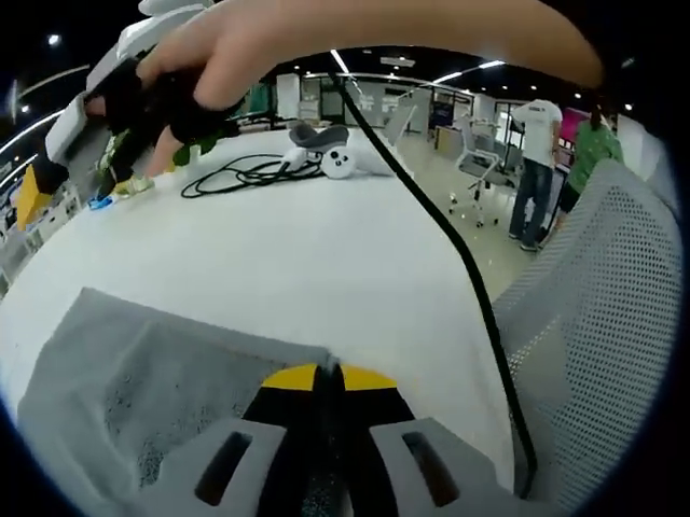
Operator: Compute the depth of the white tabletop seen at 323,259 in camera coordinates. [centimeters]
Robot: 21 cm.
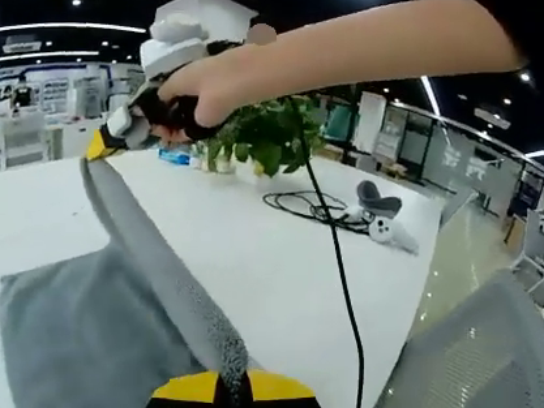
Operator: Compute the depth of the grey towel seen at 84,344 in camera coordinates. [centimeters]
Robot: 21 cm.
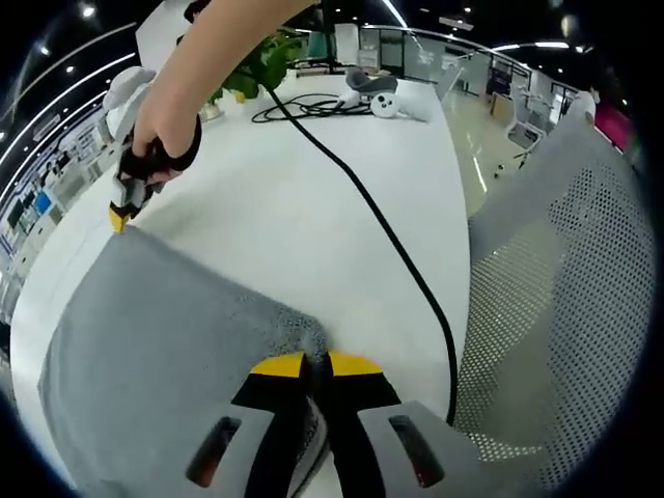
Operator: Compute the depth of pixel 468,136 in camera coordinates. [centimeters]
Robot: 239 cm.
